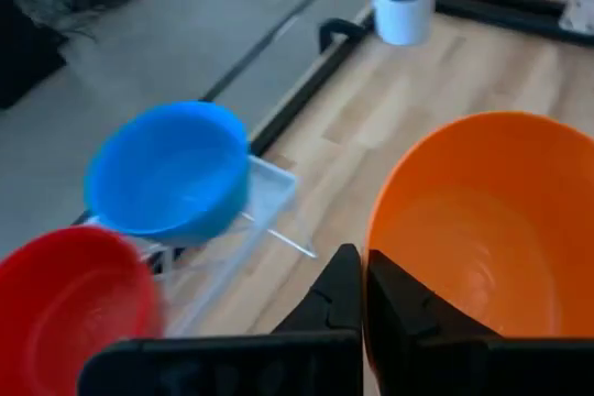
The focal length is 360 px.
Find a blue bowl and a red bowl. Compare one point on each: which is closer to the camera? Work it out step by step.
Blue bowl: pixel (167, 177), depth: about 30.6 cm
Red bowl: pixel (69, 296), depth: about 26.0 cm
Compare the depths: 26.0 < 30.6
Closer: red bowl
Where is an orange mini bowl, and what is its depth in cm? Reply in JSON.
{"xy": [517, 220], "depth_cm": 15.5}
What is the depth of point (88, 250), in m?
0.249
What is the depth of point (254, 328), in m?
0.388
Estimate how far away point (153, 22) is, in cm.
237.5
